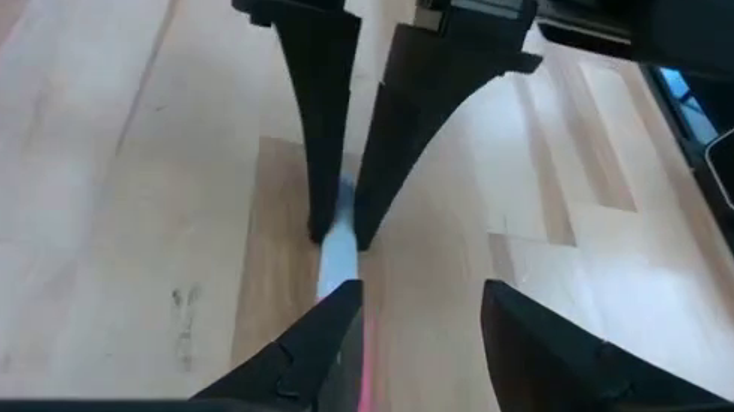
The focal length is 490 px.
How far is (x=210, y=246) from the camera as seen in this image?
0.148 meters

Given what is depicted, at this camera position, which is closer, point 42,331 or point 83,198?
point 42,331

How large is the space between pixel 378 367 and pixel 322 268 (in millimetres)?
35

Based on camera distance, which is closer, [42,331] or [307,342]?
[307,342]

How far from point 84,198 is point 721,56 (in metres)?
0.182

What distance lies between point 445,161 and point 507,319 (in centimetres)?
12.2

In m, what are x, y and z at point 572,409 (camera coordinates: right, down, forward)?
(0.028, 0.028, 0.065)

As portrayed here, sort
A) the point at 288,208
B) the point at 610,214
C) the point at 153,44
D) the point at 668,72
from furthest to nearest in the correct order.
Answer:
the point at 668,72, the point at 610,214, the point at 153,44, the point at 288,208

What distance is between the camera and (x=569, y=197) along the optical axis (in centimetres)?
21.5

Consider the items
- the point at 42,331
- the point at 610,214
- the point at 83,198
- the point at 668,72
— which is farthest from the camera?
the point at 668,72

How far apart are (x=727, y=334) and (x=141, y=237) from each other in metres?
0.230

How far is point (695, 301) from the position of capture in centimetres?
20.3

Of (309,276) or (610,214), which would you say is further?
(610,214)

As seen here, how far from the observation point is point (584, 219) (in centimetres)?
21.0

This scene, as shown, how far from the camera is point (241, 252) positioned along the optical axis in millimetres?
150

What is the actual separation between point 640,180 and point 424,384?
16.8 centimetres

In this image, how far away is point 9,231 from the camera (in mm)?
132

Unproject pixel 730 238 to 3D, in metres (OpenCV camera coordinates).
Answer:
(0.180, 0.016, 0.233)

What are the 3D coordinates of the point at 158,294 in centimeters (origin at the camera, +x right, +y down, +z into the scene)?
(-5.8, 2.4, 13.5)

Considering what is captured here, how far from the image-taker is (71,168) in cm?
14.8

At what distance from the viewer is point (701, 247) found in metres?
0.226

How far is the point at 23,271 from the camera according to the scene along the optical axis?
0.128 m
